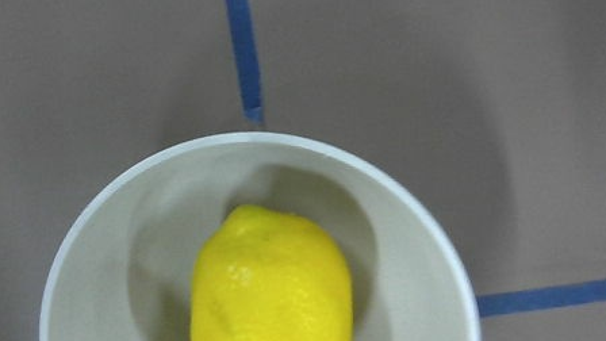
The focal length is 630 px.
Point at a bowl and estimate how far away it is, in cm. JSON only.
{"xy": [115, 298], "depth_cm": 24.8}
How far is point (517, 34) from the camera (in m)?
0.252
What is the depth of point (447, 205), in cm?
26.6
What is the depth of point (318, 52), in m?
0.261
